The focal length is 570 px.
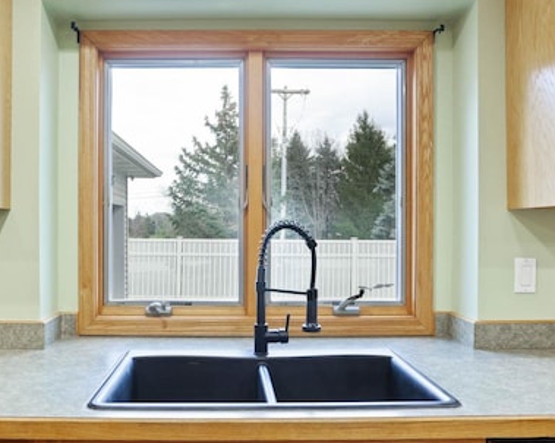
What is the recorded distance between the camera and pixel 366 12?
2.02 meters

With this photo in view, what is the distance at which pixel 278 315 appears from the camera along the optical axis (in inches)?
82.9

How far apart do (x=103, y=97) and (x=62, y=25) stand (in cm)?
28

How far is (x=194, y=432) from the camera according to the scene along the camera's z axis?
125 cm

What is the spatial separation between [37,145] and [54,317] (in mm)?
602

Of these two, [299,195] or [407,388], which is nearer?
[407,388]

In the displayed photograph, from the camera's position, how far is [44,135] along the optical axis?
6.35ft

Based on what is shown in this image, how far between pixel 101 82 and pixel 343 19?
920mm

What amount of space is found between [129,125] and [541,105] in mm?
1421

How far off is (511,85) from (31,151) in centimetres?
159

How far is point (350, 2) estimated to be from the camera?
1.92 metres

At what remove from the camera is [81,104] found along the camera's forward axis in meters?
2.05

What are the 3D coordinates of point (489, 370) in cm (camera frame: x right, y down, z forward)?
(61, 43, 163)

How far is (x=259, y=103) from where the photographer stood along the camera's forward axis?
83.1 inches

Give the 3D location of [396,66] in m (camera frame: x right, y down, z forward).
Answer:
(0.45, -0.59, 2.15)

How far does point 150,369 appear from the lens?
5.92ft

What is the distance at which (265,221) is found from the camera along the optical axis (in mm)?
2115

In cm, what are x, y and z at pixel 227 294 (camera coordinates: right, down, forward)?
(-19, 28, 215)

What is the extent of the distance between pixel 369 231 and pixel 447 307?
40cm

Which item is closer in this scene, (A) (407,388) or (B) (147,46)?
(A) (407,388)

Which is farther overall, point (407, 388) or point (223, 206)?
point (223, 206)
